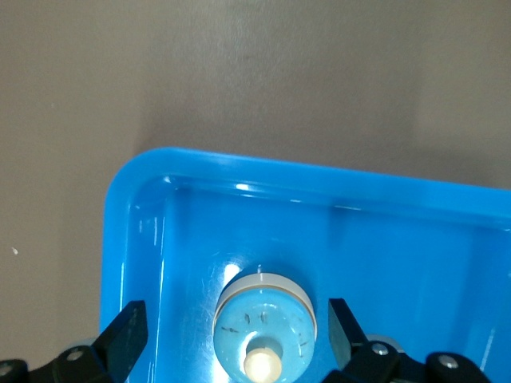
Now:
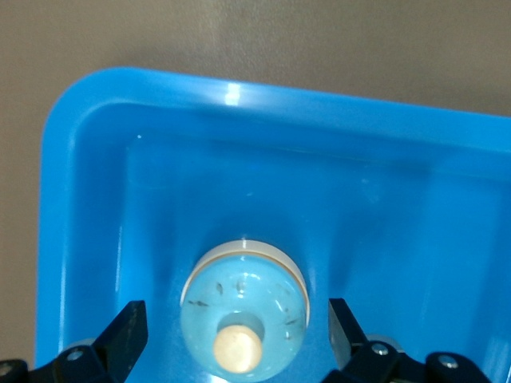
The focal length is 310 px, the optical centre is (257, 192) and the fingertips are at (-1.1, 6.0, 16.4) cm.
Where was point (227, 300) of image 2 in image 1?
[253, 327]
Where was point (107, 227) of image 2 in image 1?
[152, 263]
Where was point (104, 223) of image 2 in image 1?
[150, 261]
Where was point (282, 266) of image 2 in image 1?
[293, 296]
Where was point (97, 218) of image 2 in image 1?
[146, 257]
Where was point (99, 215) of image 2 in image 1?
[147, 255]
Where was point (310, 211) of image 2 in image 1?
[315, 248]
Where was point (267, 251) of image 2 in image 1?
[280, 283]
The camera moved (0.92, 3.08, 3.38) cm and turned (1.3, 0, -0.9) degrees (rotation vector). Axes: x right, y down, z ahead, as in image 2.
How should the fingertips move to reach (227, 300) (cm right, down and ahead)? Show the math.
Same point in image 1: (253, 327)
Lens distortion: small
Corrected for the turn = (253, 327) rotated by (-1.3, 0, 0.9) degrees = (251, 335)
Shift in y = 335 − 300 = 35 px
Pixels from centre = 335 − 192 = 143 px
Depth = (focal length × move down − pixels from centre × move ahead) ÷ shift = (310 × 3.08 − 143 × 3.38) ÷ 35 = (954.8 − 483.34) ÷ 35 = 471.46 ÷ 35 = 13.5 cm
Right of the camera = (x − centre x) × depth ÷ focal length = (227 − 257) × 13.5 ÷ 310 = -1.3 cm
Down from the camera = (y − centre y) × depth ÷ focal length = (300 − 192) × 13.5 ÷ 310 = 4.7 cm
Offset = (right, down, depth) − fingertips = (-1.3, 4.7, 13.5) − (-1.1, 6.0, 16.4) = (-0.2, -1.3, -2.9) cm
Between the fingers? maybe
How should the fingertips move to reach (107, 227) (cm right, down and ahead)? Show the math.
Same point in image 1: (152, 263)
Lens distortion: small
Corrected for the turn = (152, 263) rotated by (-1.3, 0, 0.9) degrees = (150, 269)
Shift in x = 150 − 107 = 43 px
Pixels from centre = 150 − 257 = -107 px
Depth = (focal length × move right − pixels from centre × move ahead) ÷ shift = (310 × 0.92 − (-107) × 3.38) ÷ 43 = (285.2 − (-361.66)) ÷ 43 = 646.86 ÷ 43 = 15.0 cm
Right of the camera = (x − centre x) × depth ÷ focal length = (107 − 257) × 15.0 ÷ 310 = -7.3 cm
Down from the camera = (y − centre y) × depth ÷ focal length = (227 − 192) × 15.0 ÷ 310 = 1.7 cm
Offset = (right, down, depth) − fingertips = (-7.3, 1.7, 15.0) − (-1.1, 6.0, 16.4) = (-6.2, -4.3, -1.4) cm
Between the fingers? no
